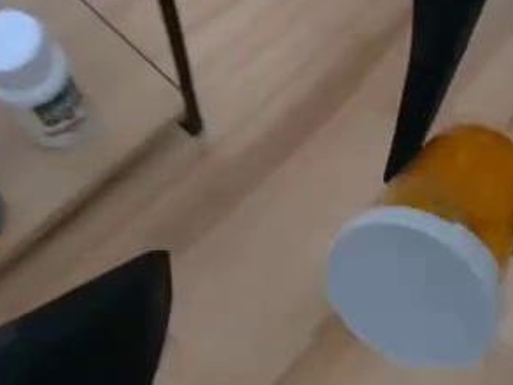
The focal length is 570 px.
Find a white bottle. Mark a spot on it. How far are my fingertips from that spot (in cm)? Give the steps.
Where the fingertips would meet: at (370, 284), depth ~ 11.0 cm
White bottle: at (11, 51), depth ~ 32.2 cm
Forward = object depth - fingertip depth = 32.2 - 11.0 = 21.2 cm
Right of the fingertips ~ -18.5 cm
Down from the fingertips ~ -9.6 cm
Straight-line distance = sqrt(forward**2 + right**2 + down**2) = sqrt(21.2**2 + (-18.5)**2 + (-9.6)**2) = 29.7 cm
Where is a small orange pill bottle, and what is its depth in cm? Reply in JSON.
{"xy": [421, 252], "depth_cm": 13.1}
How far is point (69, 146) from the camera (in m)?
0.402
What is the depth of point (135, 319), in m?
0.087
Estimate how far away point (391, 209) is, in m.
0.136
